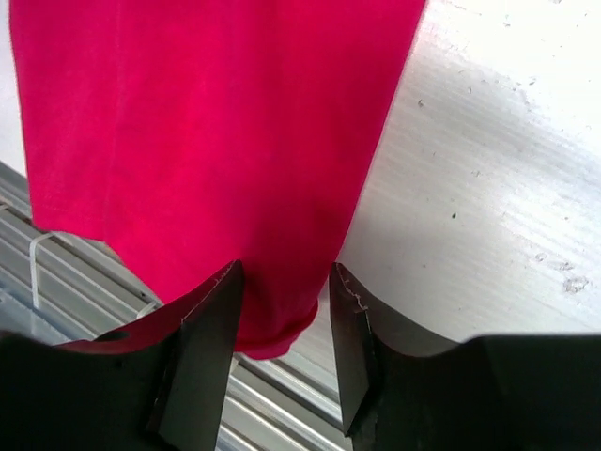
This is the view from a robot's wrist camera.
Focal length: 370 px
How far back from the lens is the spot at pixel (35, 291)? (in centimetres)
Roughly 28.2 cm
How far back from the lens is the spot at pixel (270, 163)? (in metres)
Roughly 0.142 m
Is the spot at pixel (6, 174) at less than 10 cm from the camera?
No
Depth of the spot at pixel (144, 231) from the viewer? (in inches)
Roughly 6.9 in
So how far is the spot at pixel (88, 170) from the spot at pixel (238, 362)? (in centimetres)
Roughly 13.5 cm
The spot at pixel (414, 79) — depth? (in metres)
Roughly 0.129 m
